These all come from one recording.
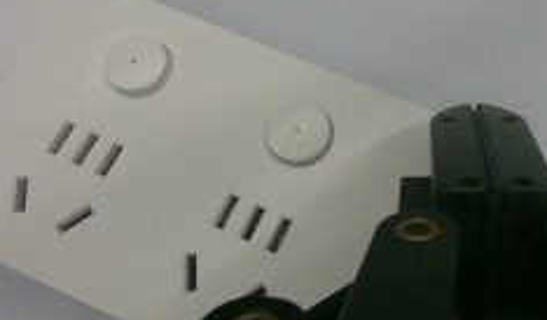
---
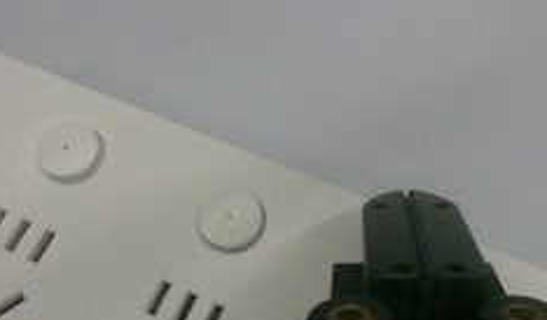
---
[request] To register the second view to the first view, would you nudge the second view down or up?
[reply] up
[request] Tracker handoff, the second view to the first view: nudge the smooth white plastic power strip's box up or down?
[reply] up
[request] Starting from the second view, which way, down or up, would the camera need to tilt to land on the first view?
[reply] down
